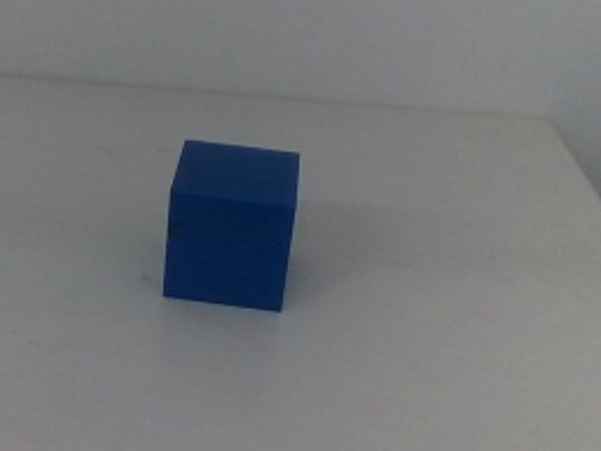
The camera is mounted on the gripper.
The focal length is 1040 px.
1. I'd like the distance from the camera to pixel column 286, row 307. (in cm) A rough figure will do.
45 cm
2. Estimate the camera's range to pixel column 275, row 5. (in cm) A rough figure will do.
63 cm
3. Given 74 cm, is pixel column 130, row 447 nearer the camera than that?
yep
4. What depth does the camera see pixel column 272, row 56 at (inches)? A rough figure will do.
25 in
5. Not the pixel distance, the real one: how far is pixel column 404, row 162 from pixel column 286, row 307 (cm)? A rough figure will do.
18 cm
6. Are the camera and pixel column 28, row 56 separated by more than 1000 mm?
nope
